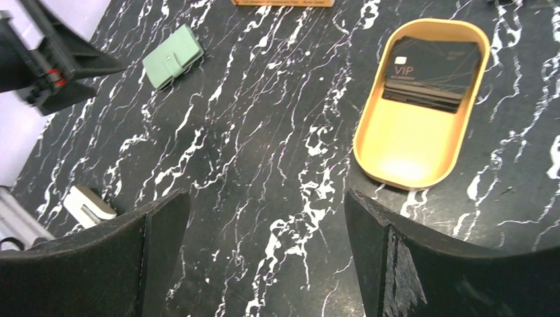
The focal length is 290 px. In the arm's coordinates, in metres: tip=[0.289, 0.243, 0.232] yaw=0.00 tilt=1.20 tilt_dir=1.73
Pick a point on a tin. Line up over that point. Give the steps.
Tin: at (403, 161)
Spot straight below the gripper: (340, 225)
Error right in the picture ~ 0.078 m
Error up in the picture ~ 0.068 m
Picture right, in the arm's axes = (cos(yaw), sin(yaw)) = (cos(0.00), sin(0.00)) = (1.000, 0.000)
Picture up, in the arm's axes = (-sin(yaw), cos(yaw)) = (0.000, 1.000)
Move = error right * picture right + error up * picture up = 0.078 * (1.000, 0.000) + 0.068 * (0.000, 1.000) = (0.078, 0.068) m
New position = tip + move = (0.289, 0.243) + (0.078, 0.068) = (0.367, 0.311) m
Distance to move = sqrt(0.078**2 + 0.068**2) = 0.103 m
Lined up already (within 0.02 m)? 0.103 >= 0.02, so no
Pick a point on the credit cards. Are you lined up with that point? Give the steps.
Credit cards: at (433, 69)
Spot straight below the gripper: (340, 225)
Error right in the picture ~ 0.120 m
Error up in the picture ~ 0.161 m
Picture right, in the arm's axes = (cos(yaw), sin(yaw)) = (cos(0.00), sin(0.00)) = (1.000, 0.000)
Picture up, in the arm's axes = (-sin(yaw), cos(yaw)) = (0.000, 1.000)
Move = error right * picture right + error up * picture up = 0.120 * (1.000, 0.000) + 0.161 * (0.000, 1.000) = (0.120, 0.161) m
New position = tip + move = (0.289, 0.243) + (0.120, 0.161) = (0.409, 0.404) m
Distance to move = sqrt(0.120**2 + 0.161**2) = 0.201 m
Lined up (within 0.02 m)? 0.201 >= 0.02, so no
